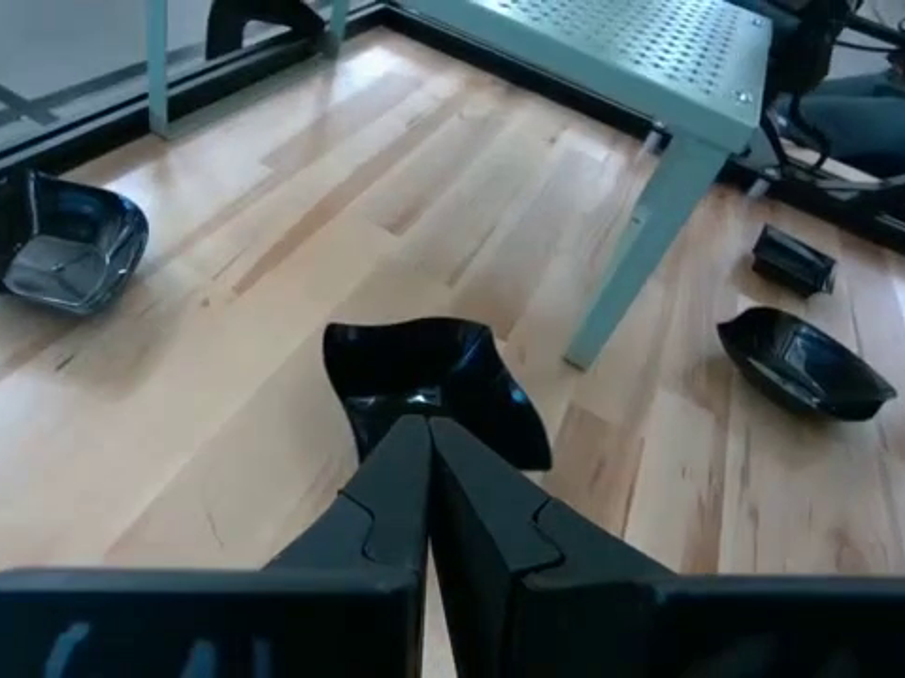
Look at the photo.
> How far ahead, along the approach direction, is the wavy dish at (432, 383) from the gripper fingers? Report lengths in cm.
about 18.7 cm
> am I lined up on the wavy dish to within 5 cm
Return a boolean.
false
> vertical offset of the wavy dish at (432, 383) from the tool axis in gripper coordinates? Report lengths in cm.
down by 6.8 cm
